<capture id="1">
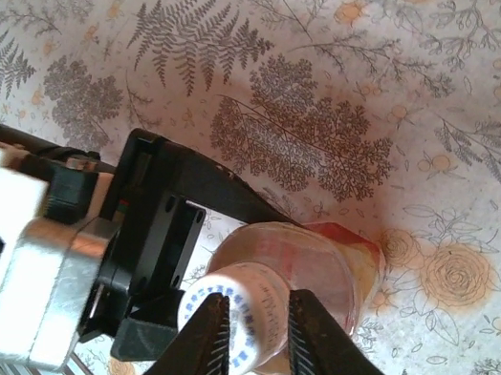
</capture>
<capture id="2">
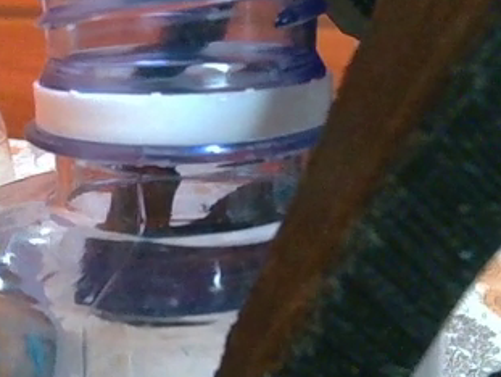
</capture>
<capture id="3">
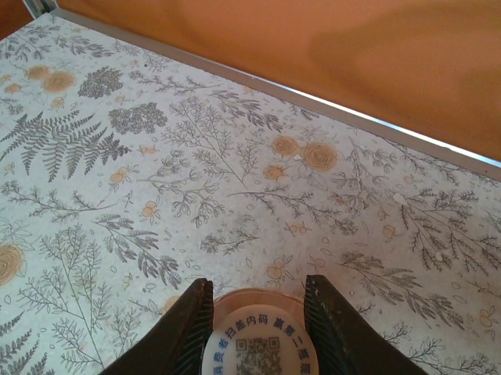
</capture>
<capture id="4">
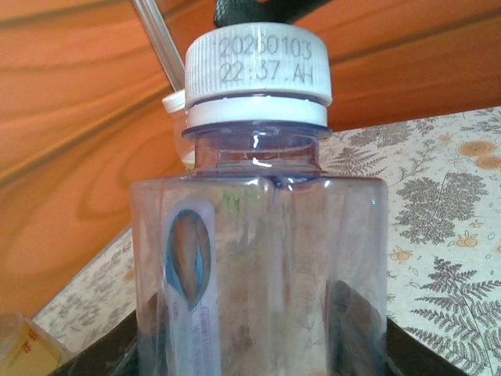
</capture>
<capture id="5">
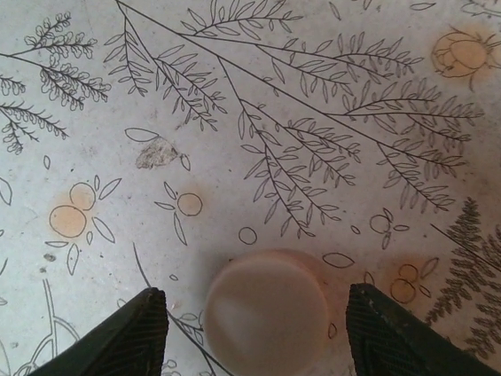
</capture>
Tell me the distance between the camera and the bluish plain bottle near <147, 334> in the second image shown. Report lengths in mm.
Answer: 59
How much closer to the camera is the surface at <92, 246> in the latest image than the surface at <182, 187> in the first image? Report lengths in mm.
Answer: 46
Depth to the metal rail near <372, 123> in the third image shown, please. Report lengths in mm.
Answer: 371
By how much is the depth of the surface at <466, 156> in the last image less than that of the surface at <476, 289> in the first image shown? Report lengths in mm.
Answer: 125
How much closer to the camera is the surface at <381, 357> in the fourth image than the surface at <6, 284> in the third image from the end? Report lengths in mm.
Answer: 205
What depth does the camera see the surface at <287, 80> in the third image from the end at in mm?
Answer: 415
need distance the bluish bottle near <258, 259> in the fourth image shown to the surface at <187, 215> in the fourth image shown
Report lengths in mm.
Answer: 18
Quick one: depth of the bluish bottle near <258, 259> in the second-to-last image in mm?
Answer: 66
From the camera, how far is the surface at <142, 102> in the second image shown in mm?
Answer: 67
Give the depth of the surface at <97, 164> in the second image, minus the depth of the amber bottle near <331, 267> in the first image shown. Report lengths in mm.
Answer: -72
